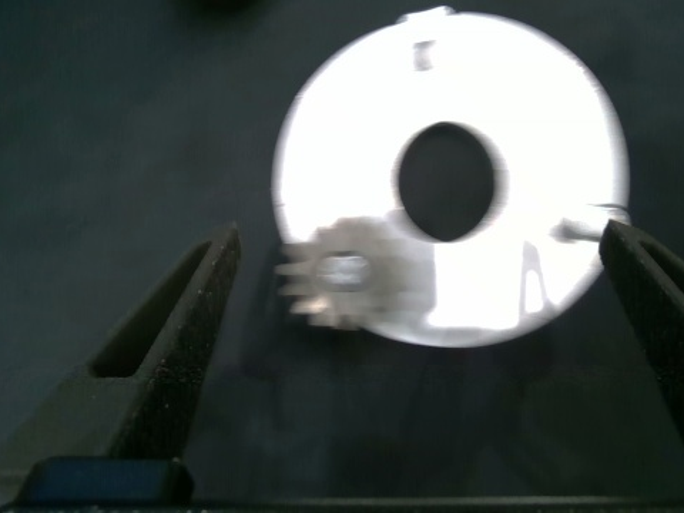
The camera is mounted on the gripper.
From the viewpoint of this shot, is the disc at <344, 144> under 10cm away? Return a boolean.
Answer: False
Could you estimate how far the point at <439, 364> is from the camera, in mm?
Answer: 197mm.
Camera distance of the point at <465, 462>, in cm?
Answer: 19.7cm.
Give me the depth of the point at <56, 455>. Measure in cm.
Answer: 6.6cm.
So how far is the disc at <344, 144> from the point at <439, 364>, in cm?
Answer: 10.2cm.
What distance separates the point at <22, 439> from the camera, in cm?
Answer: 6.9cm.
